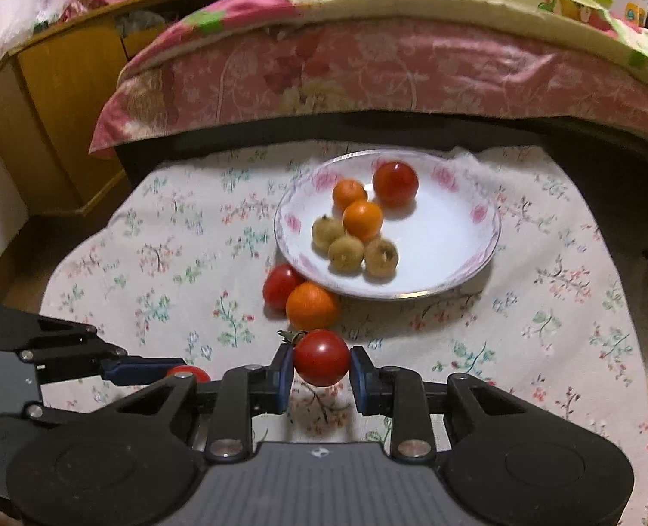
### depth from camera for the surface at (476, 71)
About 27.5 cm.

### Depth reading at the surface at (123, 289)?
About 27.2 cm.

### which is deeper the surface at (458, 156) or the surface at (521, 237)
The surface at (458, 156).

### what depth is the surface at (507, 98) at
About 27.7 cm.

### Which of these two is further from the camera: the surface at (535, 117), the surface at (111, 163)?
The surface at (111, 163).

